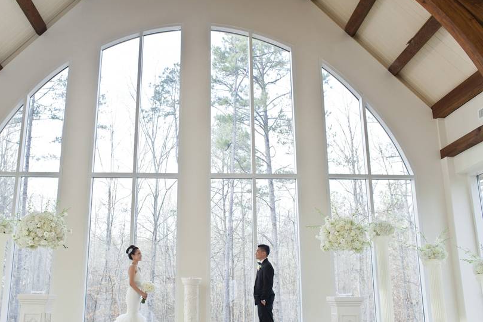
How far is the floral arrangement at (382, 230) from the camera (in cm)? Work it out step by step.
Endpoints: (368, 229), (395, 227)
Actual span ≈ 37.4 cm
Apparent span = sqrt((395 - 368)^2 + (229 - 227)^2) = 27 px
Focal length ≈ 440 px
Distance from the camera = focal length * actual span / apparent span = 440 * 37.4 / 27 = 609.5 cm
